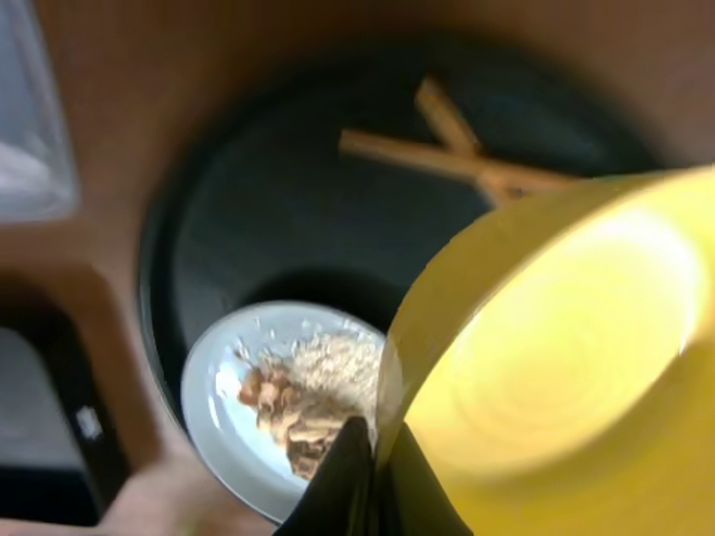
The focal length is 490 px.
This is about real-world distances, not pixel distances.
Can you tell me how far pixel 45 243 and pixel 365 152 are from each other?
264 mm

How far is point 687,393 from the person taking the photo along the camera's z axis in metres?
0.140

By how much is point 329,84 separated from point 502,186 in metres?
0.112

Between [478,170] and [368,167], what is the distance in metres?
0.063

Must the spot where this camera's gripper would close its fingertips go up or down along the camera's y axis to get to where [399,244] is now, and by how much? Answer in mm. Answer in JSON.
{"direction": "up", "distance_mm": 49}

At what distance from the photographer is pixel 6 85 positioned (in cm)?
33.1

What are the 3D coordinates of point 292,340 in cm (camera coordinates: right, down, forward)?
(-4.3, 4.9, 32.9)

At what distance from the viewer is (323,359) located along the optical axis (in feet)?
1.062

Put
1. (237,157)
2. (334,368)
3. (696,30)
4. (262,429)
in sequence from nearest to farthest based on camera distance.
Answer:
(696,30) < (237,157) < (334,368) < (262,429)

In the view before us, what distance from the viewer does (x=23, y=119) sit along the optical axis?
332mm

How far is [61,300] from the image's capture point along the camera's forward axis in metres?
0.387

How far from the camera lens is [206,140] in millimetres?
305

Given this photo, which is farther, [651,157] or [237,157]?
[237,157]

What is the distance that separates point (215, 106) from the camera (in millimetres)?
299

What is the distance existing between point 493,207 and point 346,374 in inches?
5.66

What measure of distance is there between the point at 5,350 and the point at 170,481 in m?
0.181

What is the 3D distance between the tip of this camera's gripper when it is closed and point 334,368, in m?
0.231

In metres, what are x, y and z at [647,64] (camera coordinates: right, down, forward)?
(0.142, -0.099, 0.229)

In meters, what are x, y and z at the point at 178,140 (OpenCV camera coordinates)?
(-0.115, -0.082, 0.313)

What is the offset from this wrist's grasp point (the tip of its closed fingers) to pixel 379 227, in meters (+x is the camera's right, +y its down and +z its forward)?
(0.010, -0.059, 0.197)

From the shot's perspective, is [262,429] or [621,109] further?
[262,429]

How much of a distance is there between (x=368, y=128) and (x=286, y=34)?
70 mm

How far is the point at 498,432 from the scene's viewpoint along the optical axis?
0.468 ft

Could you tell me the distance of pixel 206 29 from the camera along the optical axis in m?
0.284

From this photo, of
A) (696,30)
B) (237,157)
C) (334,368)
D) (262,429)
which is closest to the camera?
(696,30)

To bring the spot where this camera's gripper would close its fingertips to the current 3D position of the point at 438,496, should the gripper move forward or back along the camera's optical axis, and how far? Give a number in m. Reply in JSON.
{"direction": "back", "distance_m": 0.032}

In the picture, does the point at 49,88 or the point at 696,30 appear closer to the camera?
the point at 696,30
